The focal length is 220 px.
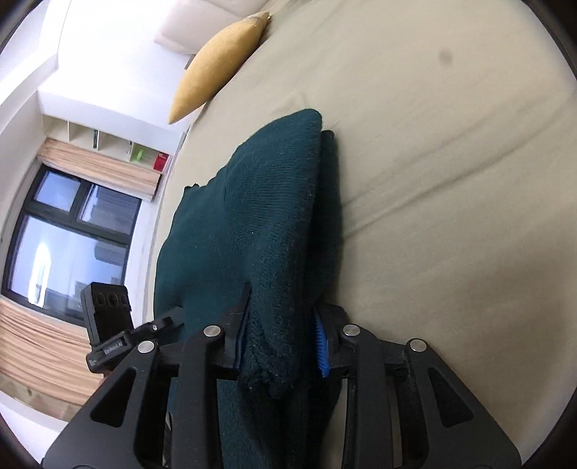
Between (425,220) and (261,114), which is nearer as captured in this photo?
(425,220)

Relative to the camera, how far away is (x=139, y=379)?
0.158ft

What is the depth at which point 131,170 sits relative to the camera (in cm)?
200.5

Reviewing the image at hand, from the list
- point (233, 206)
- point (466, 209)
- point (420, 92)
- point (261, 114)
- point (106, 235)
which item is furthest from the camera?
point (106, 235)

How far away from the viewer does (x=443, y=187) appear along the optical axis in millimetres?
75

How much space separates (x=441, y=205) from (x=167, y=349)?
0.125 m

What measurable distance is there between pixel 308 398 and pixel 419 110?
16.3 centimetres

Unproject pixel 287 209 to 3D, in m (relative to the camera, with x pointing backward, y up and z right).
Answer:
(-0.117, 0.012, 0.003)

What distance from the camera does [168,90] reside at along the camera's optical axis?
5.253ft

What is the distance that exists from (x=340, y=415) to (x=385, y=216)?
0.106m

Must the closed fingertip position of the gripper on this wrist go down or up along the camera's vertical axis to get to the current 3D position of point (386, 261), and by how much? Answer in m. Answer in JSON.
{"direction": "up", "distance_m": 0.024}

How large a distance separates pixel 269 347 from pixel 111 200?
2.742 metres

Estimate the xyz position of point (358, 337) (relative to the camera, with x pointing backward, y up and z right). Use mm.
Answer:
(-77, -42, 30)

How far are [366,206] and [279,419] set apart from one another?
123mm

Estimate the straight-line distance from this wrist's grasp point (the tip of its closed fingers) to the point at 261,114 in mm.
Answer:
223

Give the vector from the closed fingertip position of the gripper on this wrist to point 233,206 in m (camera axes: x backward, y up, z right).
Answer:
(-0.019, 0.054, -0.034)

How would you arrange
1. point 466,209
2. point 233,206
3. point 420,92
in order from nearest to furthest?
point 466,209 < point 420,92 < point 233,206

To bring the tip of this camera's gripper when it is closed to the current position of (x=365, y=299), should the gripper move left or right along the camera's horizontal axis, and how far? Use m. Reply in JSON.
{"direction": "right", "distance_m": 0.037}

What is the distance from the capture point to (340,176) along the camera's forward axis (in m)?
0.124

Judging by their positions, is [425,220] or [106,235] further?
[106,235]

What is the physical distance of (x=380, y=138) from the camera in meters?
0.107

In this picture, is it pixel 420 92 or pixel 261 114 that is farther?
pixel 261 114

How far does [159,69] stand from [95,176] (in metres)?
1.331

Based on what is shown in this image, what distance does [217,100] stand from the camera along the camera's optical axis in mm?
501

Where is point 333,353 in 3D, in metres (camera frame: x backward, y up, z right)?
(-0.074, -0.046, 0.020)

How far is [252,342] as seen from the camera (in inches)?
3.56

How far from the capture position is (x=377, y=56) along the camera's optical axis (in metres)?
0.119
